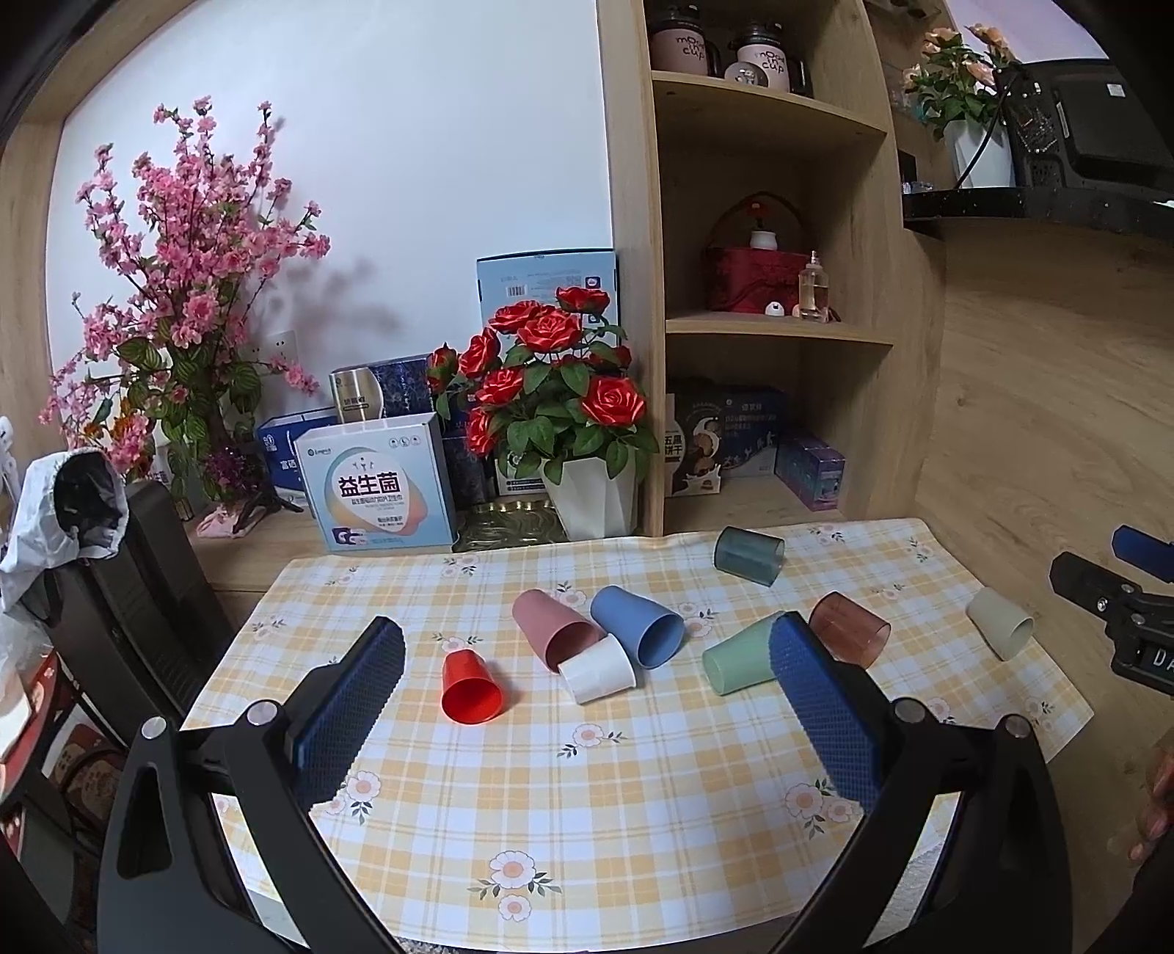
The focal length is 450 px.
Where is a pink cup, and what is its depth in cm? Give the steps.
Pixel: (544, 621)
Endpoints: (527, 640), (571, 609)
Apparent span = sqrt((571 - 527)**2 + (640 - 609)**2) = 54 px
Actual span ~ 6.2 cm
Distance = focal length * actual span / apparent span = 450 * 6.2 / 54 = 51.7 cm
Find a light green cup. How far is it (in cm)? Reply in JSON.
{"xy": [735, 664], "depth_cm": 43.3}
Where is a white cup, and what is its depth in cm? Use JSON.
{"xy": [601, 671], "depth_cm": 44.0}
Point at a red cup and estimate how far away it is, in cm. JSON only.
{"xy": [470, 700], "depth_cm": 45.3}
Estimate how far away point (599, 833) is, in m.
0.31
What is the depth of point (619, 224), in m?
0.76
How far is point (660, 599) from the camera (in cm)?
61.3
